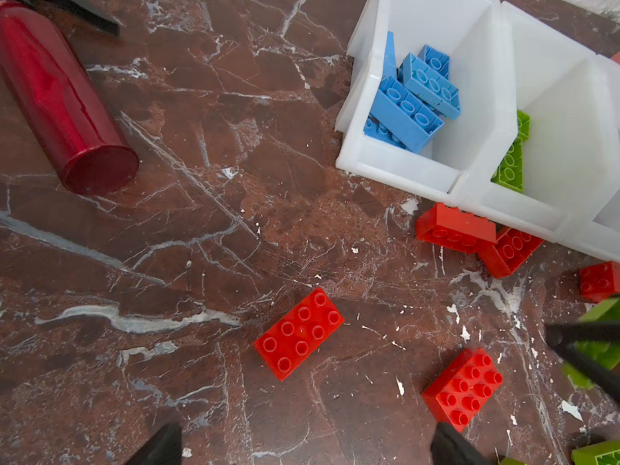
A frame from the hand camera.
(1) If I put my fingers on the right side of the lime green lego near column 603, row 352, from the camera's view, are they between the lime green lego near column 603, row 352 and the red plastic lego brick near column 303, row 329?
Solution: No
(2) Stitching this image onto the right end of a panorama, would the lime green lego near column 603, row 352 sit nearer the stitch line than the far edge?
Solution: No
